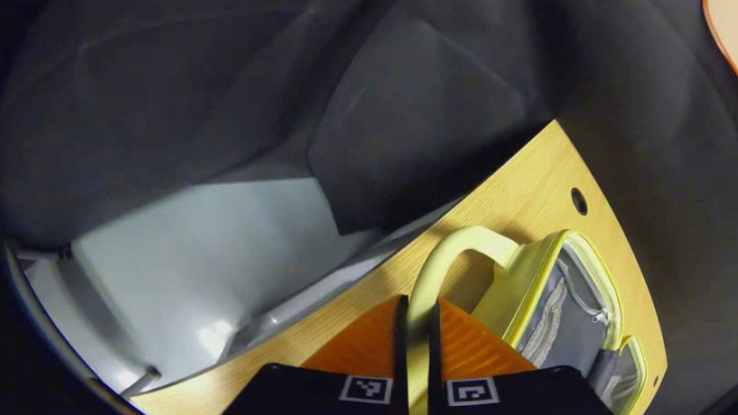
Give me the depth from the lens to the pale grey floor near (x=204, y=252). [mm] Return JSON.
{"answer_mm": 795}
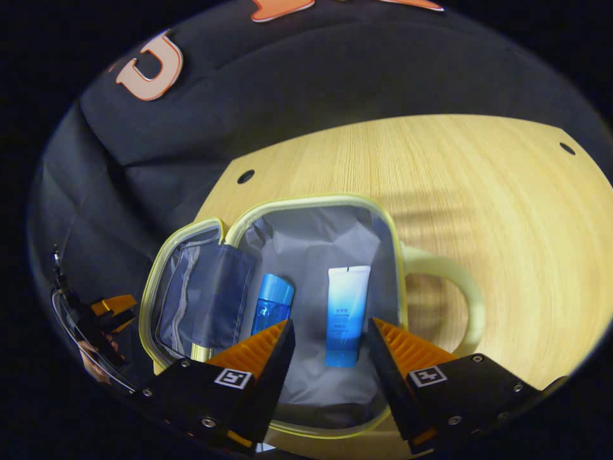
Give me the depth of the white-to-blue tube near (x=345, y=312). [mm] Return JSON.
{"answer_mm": 188}
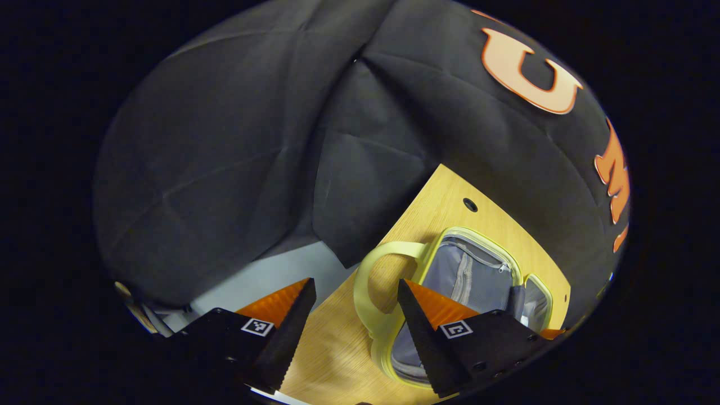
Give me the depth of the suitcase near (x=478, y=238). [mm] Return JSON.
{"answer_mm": 270}
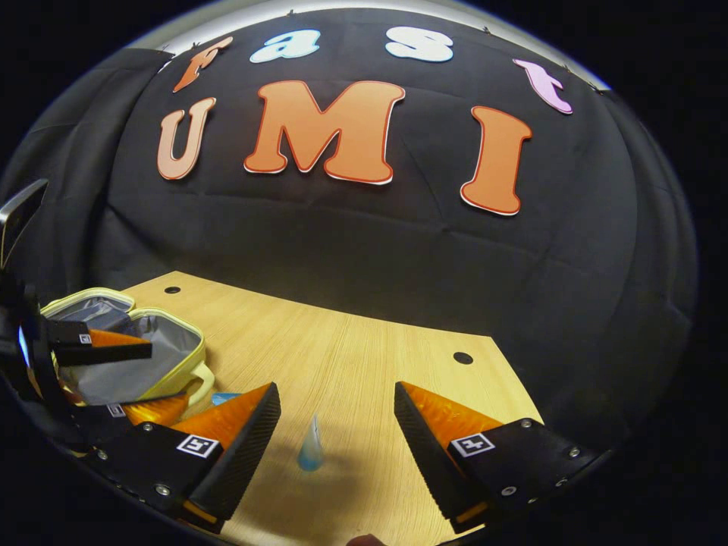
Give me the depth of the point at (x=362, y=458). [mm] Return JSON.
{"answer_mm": 241}
